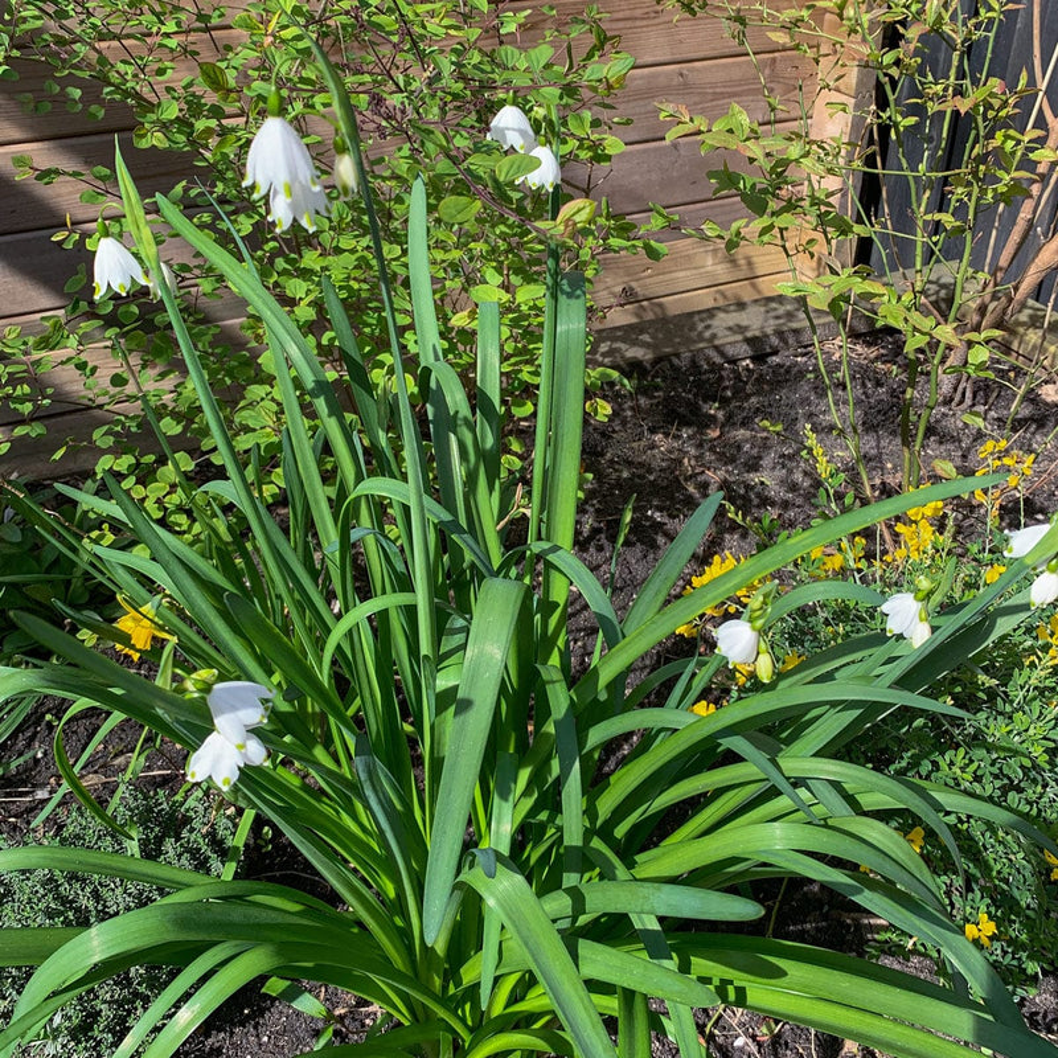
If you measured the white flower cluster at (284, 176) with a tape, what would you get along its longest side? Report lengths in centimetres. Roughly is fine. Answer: 5 centimetres
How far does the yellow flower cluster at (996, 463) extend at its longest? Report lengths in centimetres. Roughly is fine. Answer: 5 centimetres
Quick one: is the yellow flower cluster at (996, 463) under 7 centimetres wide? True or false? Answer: true
